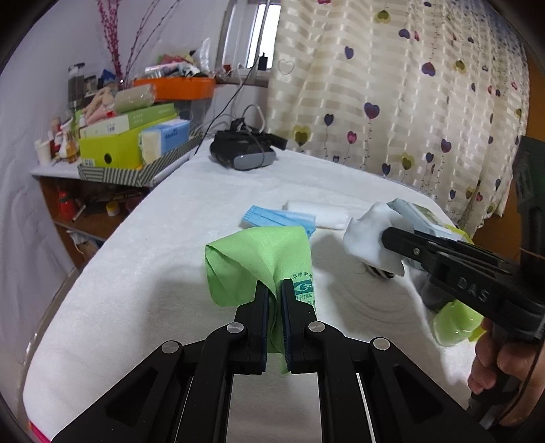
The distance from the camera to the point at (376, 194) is 46.6 centimeters.
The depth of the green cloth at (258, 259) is 13.0 centimeters.
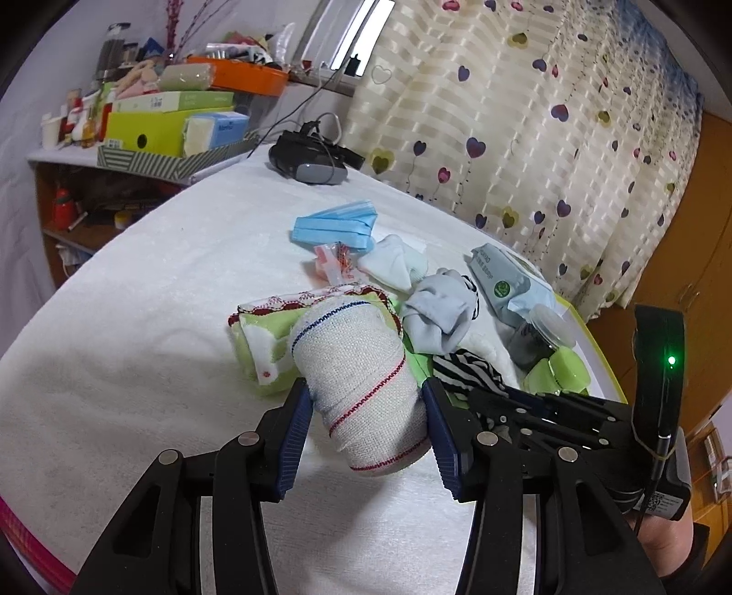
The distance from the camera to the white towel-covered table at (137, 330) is 14.0 centimeters.
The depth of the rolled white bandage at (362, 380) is 10.2 centimeters.
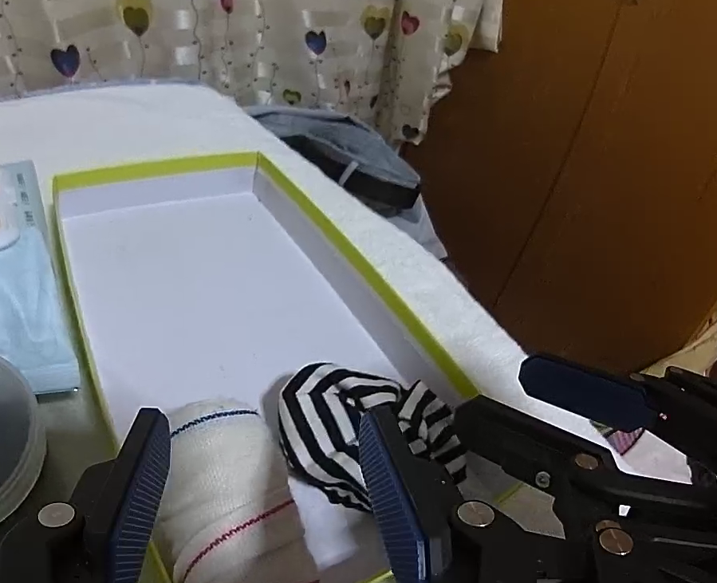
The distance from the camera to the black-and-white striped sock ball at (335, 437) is 19.1 centimeters.
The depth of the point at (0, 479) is 10.6 centimeters.
